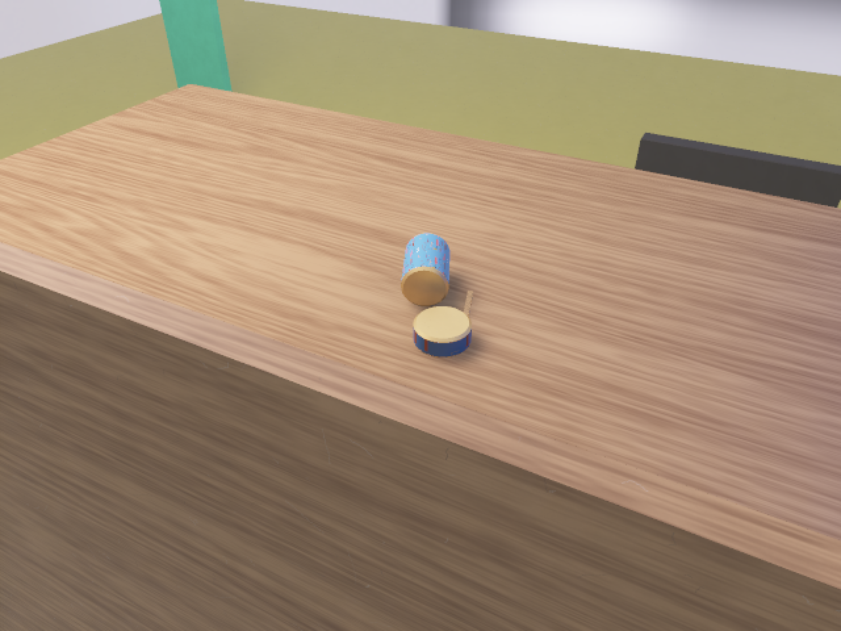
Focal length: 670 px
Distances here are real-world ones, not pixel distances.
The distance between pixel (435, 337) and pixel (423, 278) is 0.121 meters.
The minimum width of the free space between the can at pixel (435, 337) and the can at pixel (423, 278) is 0.038 meters.
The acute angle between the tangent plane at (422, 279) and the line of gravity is 0°.
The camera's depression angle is 37°.
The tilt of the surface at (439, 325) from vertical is 90°.
